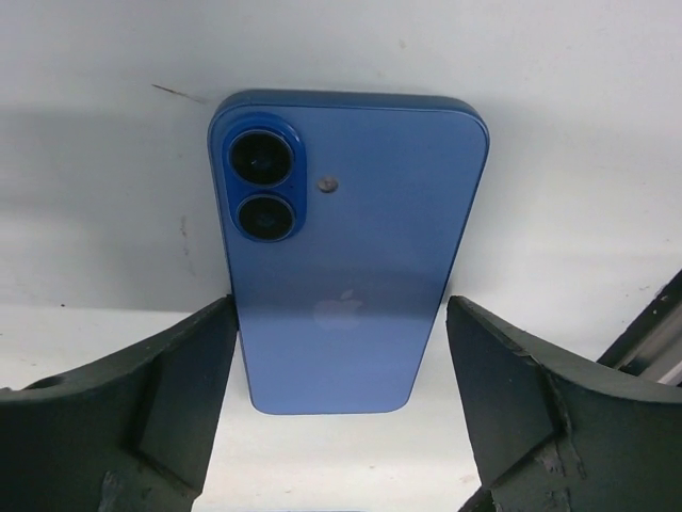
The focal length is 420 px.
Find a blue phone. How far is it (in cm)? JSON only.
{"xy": [346, 189], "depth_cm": 11.3}
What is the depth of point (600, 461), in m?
0.062
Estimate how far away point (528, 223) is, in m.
0.135
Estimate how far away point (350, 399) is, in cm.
18.7
